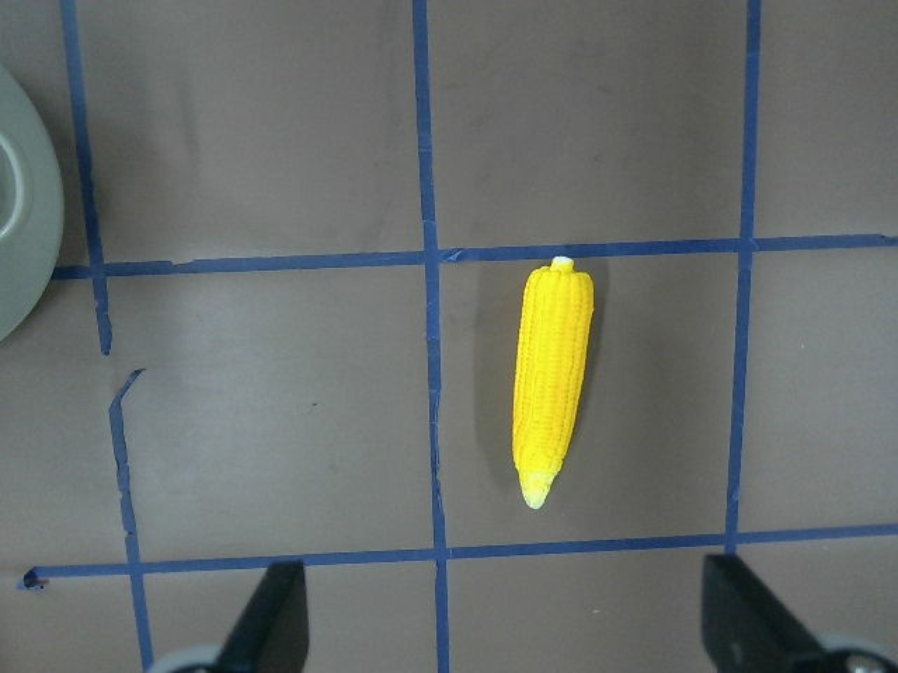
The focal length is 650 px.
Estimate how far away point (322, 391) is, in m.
0.500
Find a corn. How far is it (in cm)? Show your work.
Location: (556, 314)
Edge pixels: (534, 508), (563, 257)
Size in the image = √((563 − 534)² + (508 − 257)²) = 253 px
True size ≈ 19.1 cm
Depth = focal length × true size ÷ size in the image = 650 × 19.1 ÷ 253 = 49.1 cm
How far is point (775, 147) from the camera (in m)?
0.477
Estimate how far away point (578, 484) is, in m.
0.522
